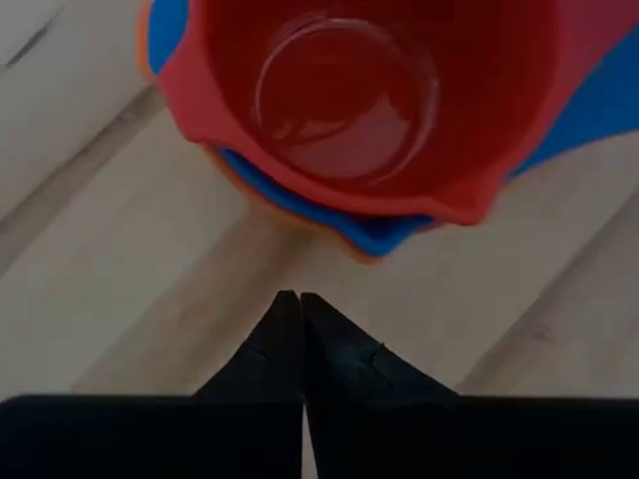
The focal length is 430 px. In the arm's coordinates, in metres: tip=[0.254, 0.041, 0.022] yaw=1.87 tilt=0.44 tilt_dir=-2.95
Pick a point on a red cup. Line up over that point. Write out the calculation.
Red cup: pixel (388, 100)
Going straight down, the gripper lands at: (290, 309)
Gap right in the picture ≈ 0.030 m
Gap up in the picture ≈ 0.066 m
Picture right, in the arm's axes = (cos(yaw), sin(yaw)) = (cos(1.87), sin(1.87)) = (-0.295, 0.956)
Picture up, in the arm's axes = (-sin(yaw), cos(yaw)) = (-0.956, -0.295)
Move = gap right * picture right + gap up * picture up = 0.030 * (-0.295, 0.956) + 0.066 * (-0.956, -0.295) = (-0.072, 0.009) m
Goal = tip + move = (0.254, 0.041) + (-0.072, 0.009) = (0.182, 0.050) m
Length of the move = sqrt((-0.072)^2 + 0.009^2) = 0.073 m
Lined up before moving (within 0.02 m)? 0.073 >= 0.02, so no
